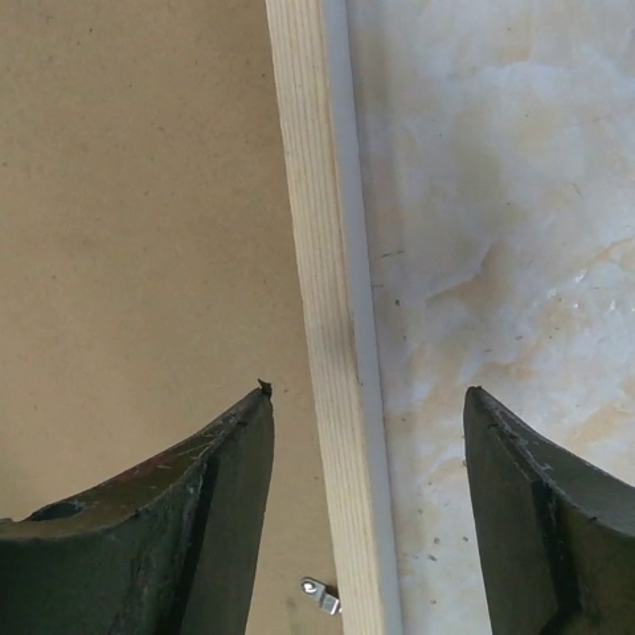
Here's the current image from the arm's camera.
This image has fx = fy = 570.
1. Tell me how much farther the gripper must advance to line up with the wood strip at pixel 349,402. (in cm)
1.3 cm
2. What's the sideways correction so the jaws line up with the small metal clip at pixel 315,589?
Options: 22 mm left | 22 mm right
22 mm left
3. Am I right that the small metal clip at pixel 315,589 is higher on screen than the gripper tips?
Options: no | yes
no
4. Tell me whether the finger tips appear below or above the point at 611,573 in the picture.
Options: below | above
above
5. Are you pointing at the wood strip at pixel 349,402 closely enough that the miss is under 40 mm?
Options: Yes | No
Yes
